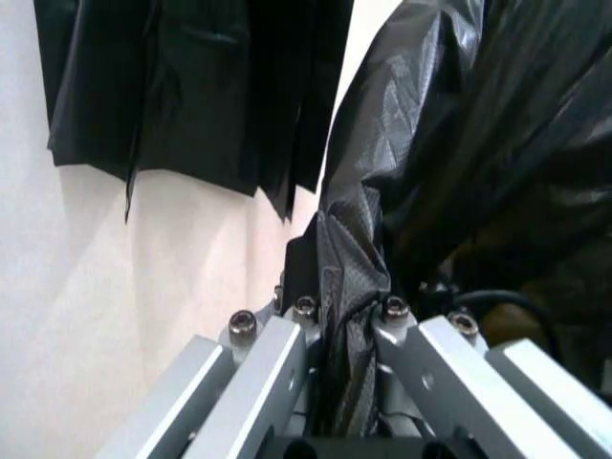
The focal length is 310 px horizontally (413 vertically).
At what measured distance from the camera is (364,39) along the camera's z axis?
0.422 meters

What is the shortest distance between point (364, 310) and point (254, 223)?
0.354 m

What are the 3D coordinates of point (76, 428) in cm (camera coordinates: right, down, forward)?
(-29.5, 19.2, 40.1)

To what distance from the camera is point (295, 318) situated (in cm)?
9.8

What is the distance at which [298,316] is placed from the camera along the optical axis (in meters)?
0.097

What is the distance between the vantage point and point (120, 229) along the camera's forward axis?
0.353 meters

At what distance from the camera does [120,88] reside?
285mm

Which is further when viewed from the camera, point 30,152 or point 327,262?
point 30,152

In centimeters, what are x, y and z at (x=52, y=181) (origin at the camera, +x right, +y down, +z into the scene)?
(-24.9, -3.7, 30.5)

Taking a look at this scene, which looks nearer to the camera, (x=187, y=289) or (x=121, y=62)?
(x=121, y=62)

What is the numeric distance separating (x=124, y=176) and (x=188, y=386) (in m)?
0.318

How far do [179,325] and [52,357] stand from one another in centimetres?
14.0

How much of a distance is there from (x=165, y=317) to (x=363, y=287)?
0.385 m

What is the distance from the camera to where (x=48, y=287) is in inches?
13.13

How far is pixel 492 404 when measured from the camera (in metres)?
0.061

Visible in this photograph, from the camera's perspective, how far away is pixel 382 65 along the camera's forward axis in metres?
0.116

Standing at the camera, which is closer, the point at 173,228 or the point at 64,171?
the point at 64,171

